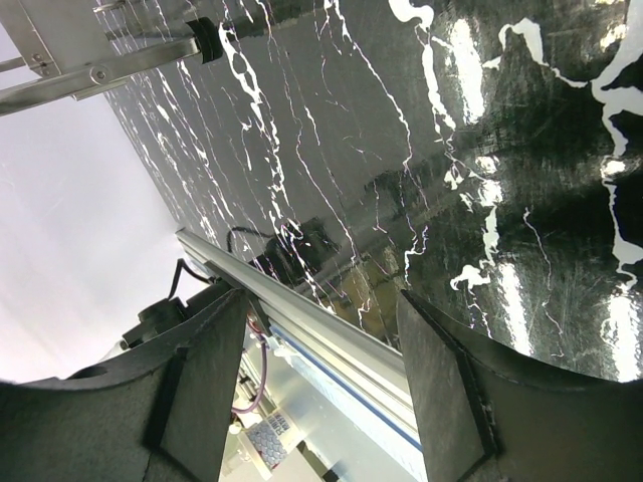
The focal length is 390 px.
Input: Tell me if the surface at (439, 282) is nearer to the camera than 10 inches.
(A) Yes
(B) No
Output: (A)
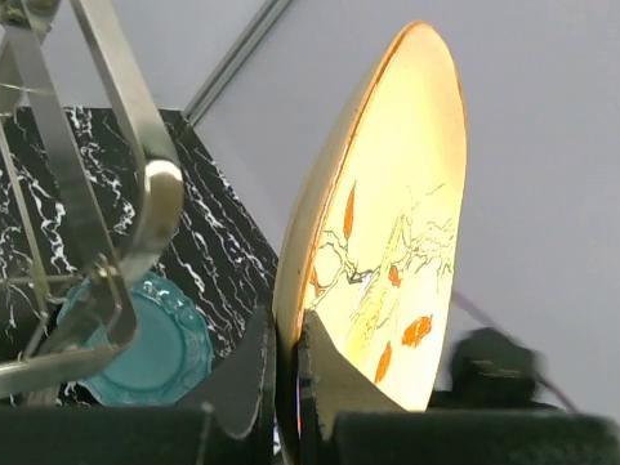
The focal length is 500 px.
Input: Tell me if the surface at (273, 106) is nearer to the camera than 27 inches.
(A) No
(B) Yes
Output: (A)
